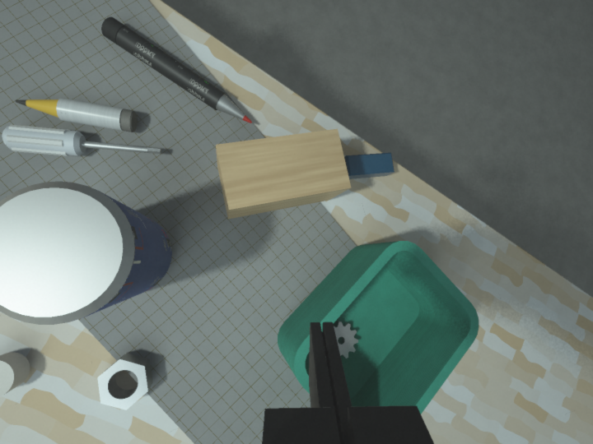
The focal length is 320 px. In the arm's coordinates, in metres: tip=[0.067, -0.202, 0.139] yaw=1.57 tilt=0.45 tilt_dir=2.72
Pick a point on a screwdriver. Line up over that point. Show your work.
Screwdriver: at (58, 141)
Where the gripper would land: (258, 292)
Error right in the picture ≈ -0.154 m
Error up in the picture ≈ 0.118 m
Picture right, in the arm's axes = (cos(yaw), sin(yaw)) = (cos(1.57), sin(1.57)) = (0.001, 1.000)
Picture up, in the arm's axes = (-sin(yaw), cos(yaw)) = (-1.000, 0.001)
Move = error right · picture right + error up · picture up = -0.154 · (0.001, 1.000) + 0.118 · (-1.000, 0.001) = (-0.118, -0.154) m
New position = tip + move = (0.067, -0.202) + (-0.118, -0.154) = (-0.051, -0.356) m
Length of the move = √((-0.118)² + (-0.154)²) = 0.194 m
Lined up before moving (within 0.02 m)? 0.194 ≥ 0.02, so no
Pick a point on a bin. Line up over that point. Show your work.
Bin: at (388, 324)
Where the gripper would land: (258, 292)
Error right in the picture ≈ 0.122 m
Error up in the picture ≈ -0.033 m
Picture right, in the arm's axes = (cos(yaw), sin(yaw)) = (cos(1.57), sin(1.57)) = (0.001, 1.000)
Picture up, in the arm's axes = (-sin(yaw), cos(yaw)) = (-1.000, 0.001)
Move = error right · picture right + error up · picture up = 0.122 · (0.001, 1.000) + (-0.033) · (-1.000, 0.001) = (0.033, 0.122) m
New position = tip + move = (0.067, -0.202) + (0.033, 0.122) = (0.100, -0.080) m
Length of the move = √(0.033² + 0.122²) = 0.126 m
Lined up before moving (within 0.02 m)? 0.126 ≥ 0.02, so no
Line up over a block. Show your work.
Block: at (281, 172)
Where the gripper would land: (258, 292)
Error right in the picture ≈ 0.010 m
Error up in the picture ≈ 0.094 m
Picture right, in the arm's axes = (cos(yaw), sin(yaw)) = (cos(1.57), sin(1.57)) = (0.001, 1.000)
Picture up, in the arm's axes = (-sin(yaw), cos(yaw)) = (-1.000, 0.001)
Move = error right · picture right + error up · picture up = 0.010 · (0.001, 1.000) + 0.094 · (-1.000, 0.001) = (-0.094, 0.010) m
New position = tip + move = (0.067, -0.202) + (-0.094, 0.010) = (-0.027, -0.192) m
Length of the move = √((-0.094)² + 0.010²) = 0.095 m
Lined up before moving (within 0.02 m)? 0.095 ≥ 0.02, so no
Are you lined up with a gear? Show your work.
Gear: at (346, 338)
Where the gripper would land: (258, 292)
Error right in the picture ≈ 0.077 m
Error up in the picture ≈ -0.042 m
Picture right, in the arm's axes = (cos(yaw), sin(yaw)) = (cos(1.57), sin(1.57)) = (0.001, 1.000)
Picture up, in the arm's axes = (-sin(yaw), cos(yaw)) = (-1.000, 0.001)
Move = error right · picture right + error up · picture up = 0.077 · (0.001, 1.000) + (-0.042) · (-1.000, 0.001) = (0.042, 0.077) m
New position = tip + move = (0.067, -0.202) + (0.042, 0.077) = (0.109, -0.125) m
Length of the move = √(0.042² + 0.077²) = 0.088 m
Lined up (within 0.02 m)? 0.088 ≥ 0.02, so no
